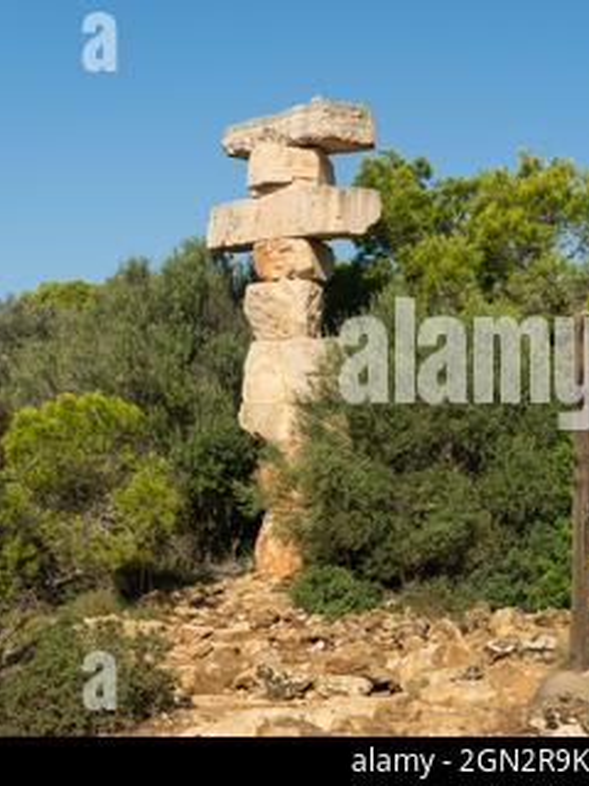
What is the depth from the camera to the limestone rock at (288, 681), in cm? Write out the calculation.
Opposite edges: (256, 668), (312, 687)
Real span parallel to the image plane ≈ 37.7 cm
Apparent span = sqrt((312 - 256)^2 + (687 - 668)^2) = 59 px
Focal length ≈ 1210 px
Distance from the camera = focal length * real span / apparent span = 1210 * 37.7 / 59 = 773.2 cm
